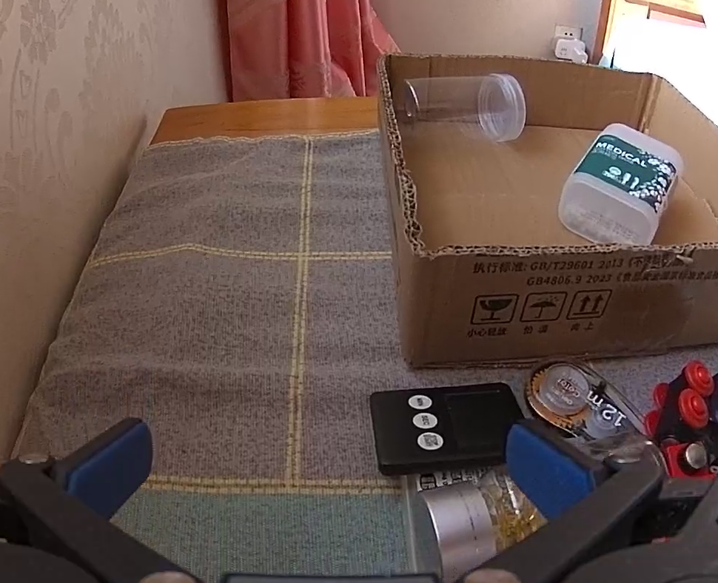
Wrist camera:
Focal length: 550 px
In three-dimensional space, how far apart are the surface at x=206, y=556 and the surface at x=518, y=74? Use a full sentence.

Measured in 3D, the distance from the surface at x=206, y=556 to the surface at x=518, y=74 is 40 centimetres.

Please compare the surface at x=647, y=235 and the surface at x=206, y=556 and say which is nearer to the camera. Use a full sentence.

Comparing the surface at x=647, y=235 and the surface at x=206, y=556, the smaller distance from the camera belongs to the surface at x=206, y=556.

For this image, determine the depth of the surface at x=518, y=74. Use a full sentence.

The distance from the camera to the surface at x=518, y=74 is 41 centimetres.

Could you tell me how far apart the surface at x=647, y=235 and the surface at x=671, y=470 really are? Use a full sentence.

The actual distance between the surface at x=647, y=235 and the surface at x=671, y=470 is close to 16 centimetres.

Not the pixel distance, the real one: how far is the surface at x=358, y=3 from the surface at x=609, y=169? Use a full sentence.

The Euclidean distance from the surface at x=358, y=3 to the surface at x=609, y=169 measures 88 centimetres.

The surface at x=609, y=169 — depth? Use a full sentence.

The camera is separated from the surface at x=609, y=169 by 31 centimetres.

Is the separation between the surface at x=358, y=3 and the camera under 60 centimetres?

No

